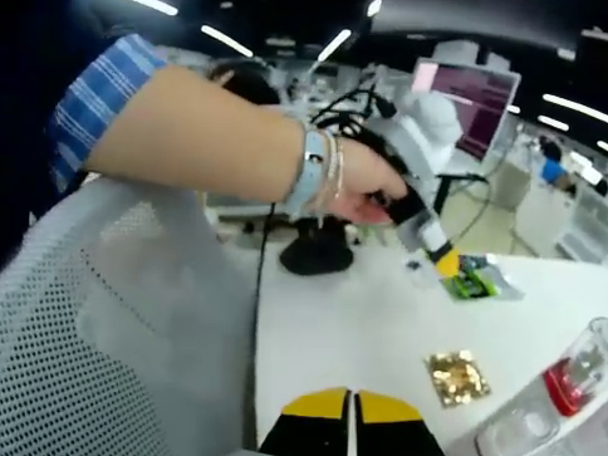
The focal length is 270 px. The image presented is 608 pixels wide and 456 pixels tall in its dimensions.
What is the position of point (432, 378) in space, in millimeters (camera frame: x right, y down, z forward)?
(124, 149, 211)

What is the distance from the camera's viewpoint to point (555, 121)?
256.0 centimetres

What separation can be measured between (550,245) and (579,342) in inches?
106.30

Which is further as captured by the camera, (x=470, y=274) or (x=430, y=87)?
(x=430, y=87)

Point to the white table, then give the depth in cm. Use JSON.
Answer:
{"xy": [339, 331], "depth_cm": 26.9}

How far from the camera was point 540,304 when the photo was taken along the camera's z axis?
1.022 ft

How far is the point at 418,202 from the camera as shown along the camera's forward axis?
0.766ft

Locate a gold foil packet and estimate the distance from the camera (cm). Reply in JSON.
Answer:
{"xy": [456, 377], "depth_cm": 20.9}

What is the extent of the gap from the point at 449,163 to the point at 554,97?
450.3 centimetres

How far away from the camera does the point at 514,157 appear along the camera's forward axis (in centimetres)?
237.5

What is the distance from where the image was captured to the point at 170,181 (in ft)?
0.581

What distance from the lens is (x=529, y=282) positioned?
0.369 m

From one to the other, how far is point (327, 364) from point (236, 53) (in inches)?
196.78

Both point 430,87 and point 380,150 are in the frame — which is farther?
point 430,87

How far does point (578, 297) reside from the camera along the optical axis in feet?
1.088

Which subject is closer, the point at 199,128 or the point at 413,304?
the point at 199,128

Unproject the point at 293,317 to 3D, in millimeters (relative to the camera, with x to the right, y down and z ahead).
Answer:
(-14, 97, 282)

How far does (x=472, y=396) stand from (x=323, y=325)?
17.9 centimetres

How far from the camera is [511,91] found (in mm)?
368
